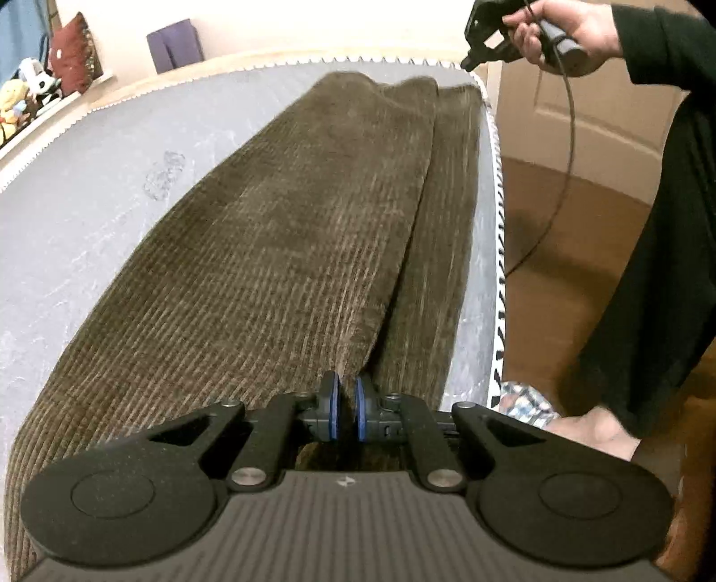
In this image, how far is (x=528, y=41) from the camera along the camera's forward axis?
277 mm

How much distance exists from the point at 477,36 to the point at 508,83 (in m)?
0.733

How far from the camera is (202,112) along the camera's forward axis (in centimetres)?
55.9

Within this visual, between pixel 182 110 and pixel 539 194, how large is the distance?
3.680 ft

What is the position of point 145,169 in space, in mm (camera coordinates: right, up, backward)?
(-326, 214, -431)

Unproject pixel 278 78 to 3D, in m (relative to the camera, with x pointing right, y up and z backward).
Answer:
(-0.164, 0.520, -0.637)

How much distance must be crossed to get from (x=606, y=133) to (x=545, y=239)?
0.569 m

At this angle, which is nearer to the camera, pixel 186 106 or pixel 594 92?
pixel 186 106

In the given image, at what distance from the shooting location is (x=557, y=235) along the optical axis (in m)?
0.893

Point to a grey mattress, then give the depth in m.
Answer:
(80, 214), 0.384 m

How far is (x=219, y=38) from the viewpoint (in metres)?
0.973

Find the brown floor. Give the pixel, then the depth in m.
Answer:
(572, 250), 0.854 m

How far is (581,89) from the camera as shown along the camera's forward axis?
0.775 meters

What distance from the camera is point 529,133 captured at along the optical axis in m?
0.985

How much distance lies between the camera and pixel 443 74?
22.68 inches

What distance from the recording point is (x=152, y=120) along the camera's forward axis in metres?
0.604

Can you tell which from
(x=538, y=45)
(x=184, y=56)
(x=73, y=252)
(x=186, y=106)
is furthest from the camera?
(x=184, y=56)

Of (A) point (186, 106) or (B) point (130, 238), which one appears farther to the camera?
(A) point (186, 106)

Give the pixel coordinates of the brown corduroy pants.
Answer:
(277, 250)

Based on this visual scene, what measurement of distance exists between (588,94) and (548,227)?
1.850ft
